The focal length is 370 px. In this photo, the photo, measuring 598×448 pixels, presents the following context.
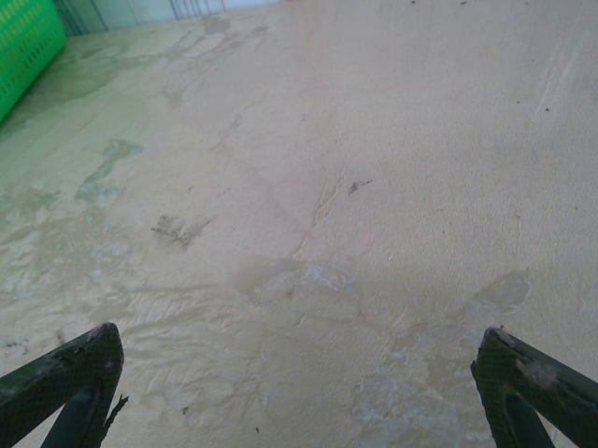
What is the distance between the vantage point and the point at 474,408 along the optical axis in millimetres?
130

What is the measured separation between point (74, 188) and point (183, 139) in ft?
0.250

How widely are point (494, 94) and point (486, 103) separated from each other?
10 millimetres

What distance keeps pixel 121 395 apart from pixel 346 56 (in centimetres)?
26.2

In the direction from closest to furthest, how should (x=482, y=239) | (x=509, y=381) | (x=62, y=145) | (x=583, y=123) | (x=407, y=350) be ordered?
(x=509, y=381) < (x=407, y=350) < (x=482, y=239) < (x=583, y=123) < (x=62, y=145)

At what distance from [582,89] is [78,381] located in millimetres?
286

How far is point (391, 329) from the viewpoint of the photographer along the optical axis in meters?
0.151

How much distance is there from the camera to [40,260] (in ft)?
0.665

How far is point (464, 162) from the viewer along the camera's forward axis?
0.654ft

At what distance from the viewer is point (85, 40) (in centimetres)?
37.3

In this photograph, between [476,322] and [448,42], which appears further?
[448,42]

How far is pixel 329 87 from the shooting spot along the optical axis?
0.260 m

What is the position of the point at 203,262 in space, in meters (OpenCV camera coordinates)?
(-0.047, 0.021, 0.186)

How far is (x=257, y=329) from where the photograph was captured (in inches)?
6.29

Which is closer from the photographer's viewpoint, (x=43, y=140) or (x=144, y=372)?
(x=144, y=372)

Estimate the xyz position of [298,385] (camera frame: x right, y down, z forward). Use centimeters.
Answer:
(0.1, 6.4, 14.3)

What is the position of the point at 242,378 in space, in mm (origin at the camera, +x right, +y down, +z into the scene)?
(-22, 63, 148)

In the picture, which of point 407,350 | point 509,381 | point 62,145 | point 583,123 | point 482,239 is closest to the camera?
point 509,381

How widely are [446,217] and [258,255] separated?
94 mm

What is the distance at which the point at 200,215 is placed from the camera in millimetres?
205

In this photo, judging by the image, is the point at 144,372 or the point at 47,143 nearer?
the point at 144,372

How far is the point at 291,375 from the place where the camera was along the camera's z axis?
0.146 m

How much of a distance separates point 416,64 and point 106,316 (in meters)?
0.252
